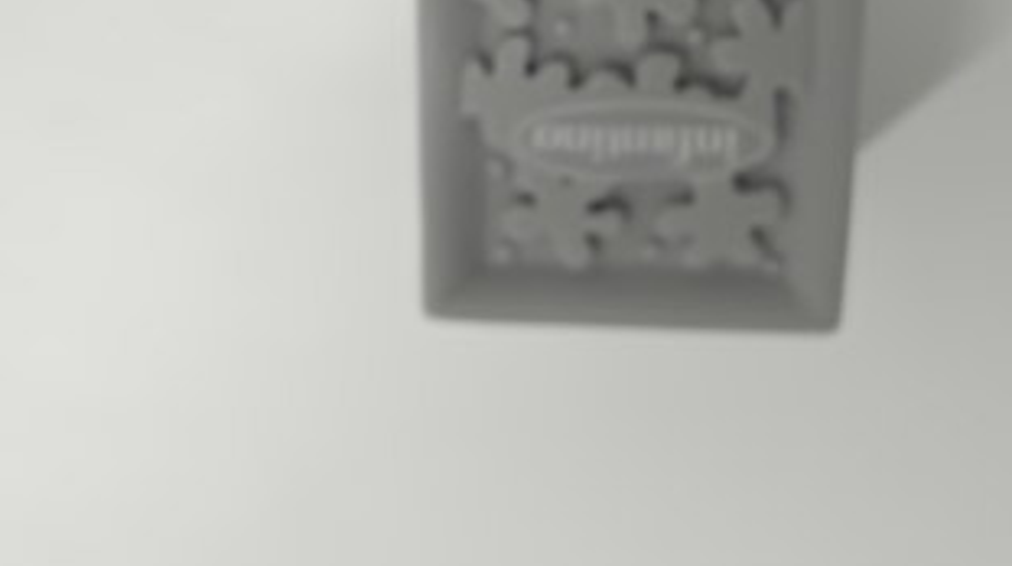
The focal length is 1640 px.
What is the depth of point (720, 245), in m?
0.212
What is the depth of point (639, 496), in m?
0.277
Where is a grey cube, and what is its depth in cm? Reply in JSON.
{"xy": [642, 30], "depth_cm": 20.4}
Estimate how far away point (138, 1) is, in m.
0.253
